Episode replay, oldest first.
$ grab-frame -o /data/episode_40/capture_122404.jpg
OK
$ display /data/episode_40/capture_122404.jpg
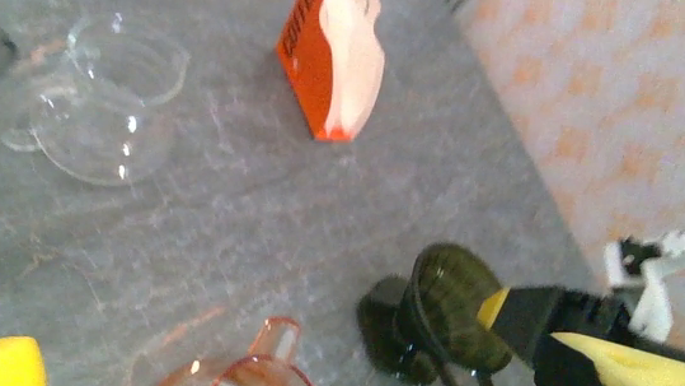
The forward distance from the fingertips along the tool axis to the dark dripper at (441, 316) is 25.7 cm.
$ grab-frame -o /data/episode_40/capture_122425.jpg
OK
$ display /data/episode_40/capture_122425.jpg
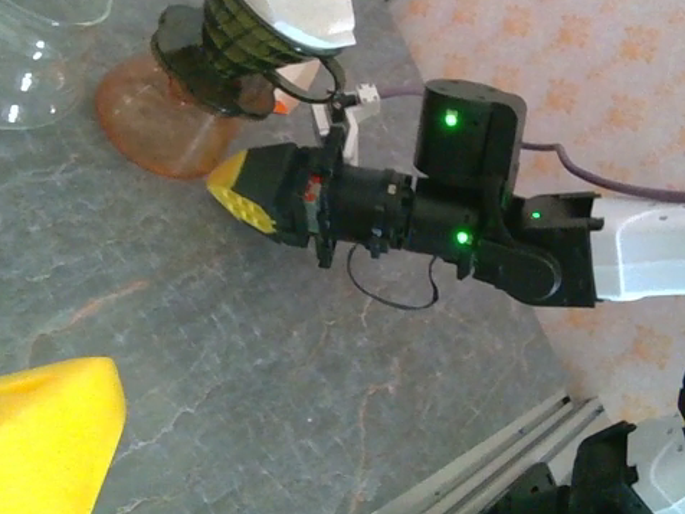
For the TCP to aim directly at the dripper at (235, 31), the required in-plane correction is 9.9 cm to the left and 0.4 cm up.
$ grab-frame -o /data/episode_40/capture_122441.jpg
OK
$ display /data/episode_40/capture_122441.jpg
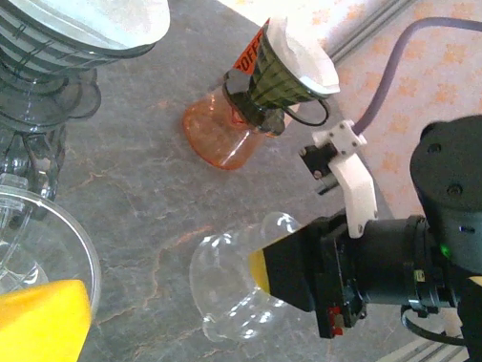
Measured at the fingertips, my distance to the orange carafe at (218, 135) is 35.9 cm.
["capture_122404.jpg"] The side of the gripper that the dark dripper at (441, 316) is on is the right.
